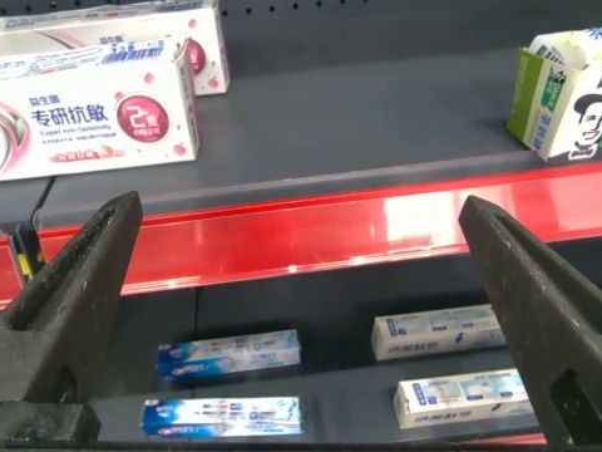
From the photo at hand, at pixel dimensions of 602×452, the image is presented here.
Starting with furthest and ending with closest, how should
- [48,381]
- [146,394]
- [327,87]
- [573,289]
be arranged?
[146,394]
[327,87]
[573,289]
[48,381]

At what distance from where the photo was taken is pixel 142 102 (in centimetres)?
21.3

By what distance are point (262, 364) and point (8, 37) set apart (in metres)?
0.468

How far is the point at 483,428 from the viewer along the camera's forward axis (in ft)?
1.689

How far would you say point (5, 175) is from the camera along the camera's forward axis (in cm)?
22.9

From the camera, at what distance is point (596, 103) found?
8.22 inches

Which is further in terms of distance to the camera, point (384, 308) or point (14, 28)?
point (384, 308)

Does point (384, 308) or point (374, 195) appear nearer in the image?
point (374, 195)

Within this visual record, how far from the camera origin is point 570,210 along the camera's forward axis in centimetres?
23.6

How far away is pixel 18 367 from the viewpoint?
0.067 m

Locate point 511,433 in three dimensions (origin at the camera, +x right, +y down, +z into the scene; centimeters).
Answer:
(25.8, 25.6, 51.4)

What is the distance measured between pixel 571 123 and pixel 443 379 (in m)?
0.392

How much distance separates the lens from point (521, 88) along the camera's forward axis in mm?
233

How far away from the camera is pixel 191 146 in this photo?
0.233 meters

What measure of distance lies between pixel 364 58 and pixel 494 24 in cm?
14.1

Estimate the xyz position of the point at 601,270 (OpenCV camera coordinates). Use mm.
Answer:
(486, 72, 692)

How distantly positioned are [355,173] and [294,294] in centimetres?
46.0

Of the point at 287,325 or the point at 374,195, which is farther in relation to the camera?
the point at 287,325

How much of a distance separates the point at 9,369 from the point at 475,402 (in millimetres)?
539

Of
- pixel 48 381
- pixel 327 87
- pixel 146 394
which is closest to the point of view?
pixel 48 381

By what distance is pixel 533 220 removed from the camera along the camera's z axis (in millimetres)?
235

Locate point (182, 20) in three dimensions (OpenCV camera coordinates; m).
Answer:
(-0.080, -0.139, 0.270)

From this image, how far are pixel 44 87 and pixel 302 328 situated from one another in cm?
49.4
